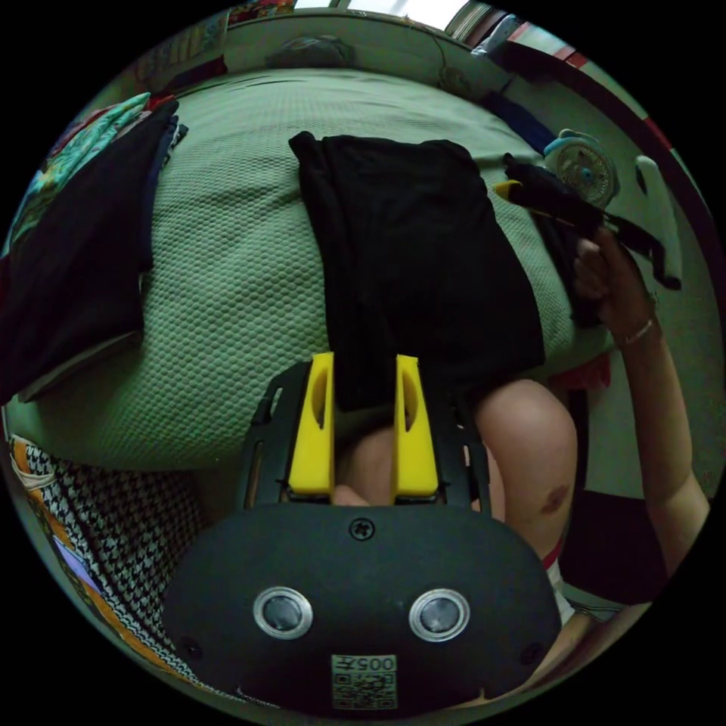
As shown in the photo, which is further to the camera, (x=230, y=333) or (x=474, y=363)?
(x=474, y=363)

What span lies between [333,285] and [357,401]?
160 mm

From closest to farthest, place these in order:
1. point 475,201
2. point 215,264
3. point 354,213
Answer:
point 215,264 < point 354,213 < point 475,201

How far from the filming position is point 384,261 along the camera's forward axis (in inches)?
11.11

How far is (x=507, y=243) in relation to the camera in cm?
34.1

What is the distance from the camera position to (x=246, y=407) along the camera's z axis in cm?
25.4

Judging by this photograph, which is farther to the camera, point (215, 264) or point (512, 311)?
point (512, 311)

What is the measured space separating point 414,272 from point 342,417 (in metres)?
0.234

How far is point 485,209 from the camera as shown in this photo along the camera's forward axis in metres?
0.343

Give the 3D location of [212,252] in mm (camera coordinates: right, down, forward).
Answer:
(-227, -169, 234)

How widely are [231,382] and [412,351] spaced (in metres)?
0.250

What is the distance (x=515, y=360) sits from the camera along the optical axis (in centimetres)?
31.3

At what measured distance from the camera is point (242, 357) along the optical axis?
0.249 m

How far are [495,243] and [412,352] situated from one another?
0.297 meters

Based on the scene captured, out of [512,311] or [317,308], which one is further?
[512,311]

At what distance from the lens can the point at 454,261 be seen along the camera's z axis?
30.5 cm

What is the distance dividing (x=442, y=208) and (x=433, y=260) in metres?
0.139

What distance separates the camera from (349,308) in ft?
0.894

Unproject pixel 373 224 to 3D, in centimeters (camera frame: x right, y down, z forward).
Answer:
(0.9, -22.1, 28.5)

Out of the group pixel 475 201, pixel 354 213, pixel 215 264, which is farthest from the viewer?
pixel 475 201

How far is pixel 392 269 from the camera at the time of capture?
0.931 ft

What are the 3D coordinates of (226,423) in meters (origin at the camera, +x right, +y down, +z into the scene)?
(-0.194, 0.076, 0.250)
